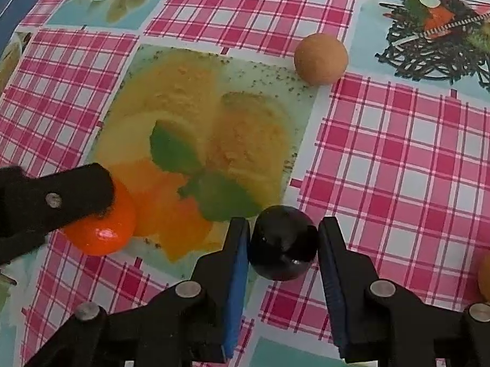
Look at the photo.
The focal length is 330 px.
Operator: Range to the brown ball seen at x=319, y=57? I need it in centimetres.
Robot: 14.8
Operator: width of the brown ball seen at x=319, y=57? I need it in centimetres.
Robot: 2.6
